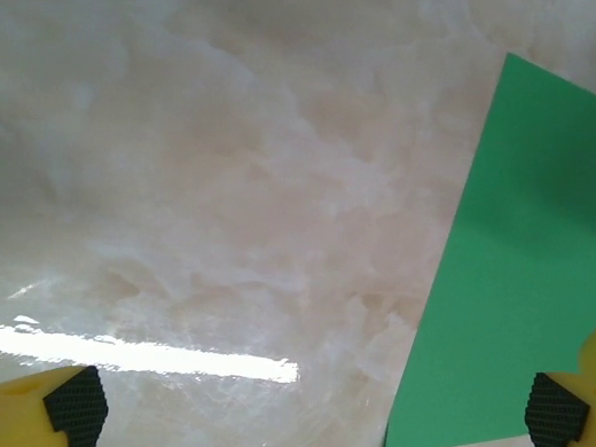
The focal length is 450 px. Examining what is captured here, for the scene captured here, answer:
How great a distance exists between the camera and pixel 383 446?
212 mm

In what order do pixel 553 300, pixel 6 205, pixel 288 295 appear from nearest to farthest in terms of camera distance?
pixel 6 205 → pixel 288 295 → pixel 553 300

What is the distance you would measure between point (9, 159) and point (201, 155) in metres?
0.049

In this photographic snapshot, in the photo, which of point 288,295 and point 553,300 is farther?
point 553,300

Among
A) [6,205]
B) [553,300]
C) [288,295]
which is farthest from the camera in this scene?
[553,300]

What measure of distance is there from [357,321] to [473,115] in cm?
9.5

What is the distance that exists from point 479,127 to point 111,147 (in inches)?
5.40

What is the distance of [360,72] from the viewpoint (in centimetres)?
15.1

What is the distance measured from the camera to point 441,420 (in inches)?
8.87

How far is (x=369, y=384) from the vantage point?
0.196 meters

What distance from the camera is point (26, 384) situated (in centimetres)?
8.4

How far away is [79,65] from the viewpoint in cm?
11.8

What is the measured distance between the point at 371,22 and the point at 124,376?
0.465 ft

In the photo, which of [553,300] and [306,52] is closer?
[306,52]

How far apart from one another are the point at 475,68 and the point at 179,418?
0.170 metres

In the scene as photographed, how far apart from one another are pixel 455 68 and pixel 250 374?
0.138 m

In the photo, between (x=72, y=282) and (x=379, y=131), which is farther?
(x=379, y=131)

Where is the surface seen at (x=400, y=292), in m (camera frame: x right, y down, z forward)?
(0.043, 0.029, 0.188)

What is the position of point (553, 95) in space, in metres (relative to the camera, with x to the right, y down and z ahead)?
(0.111, -0.056, 0.192)

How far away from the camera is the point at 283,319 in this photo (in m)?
0.167

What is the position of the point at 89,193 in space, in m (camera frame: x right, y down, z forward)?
(-0.058, -0.009, 0.128)

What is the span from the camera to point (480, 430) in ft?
0.797

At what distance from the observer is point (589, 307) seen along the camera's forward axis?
25.4cm
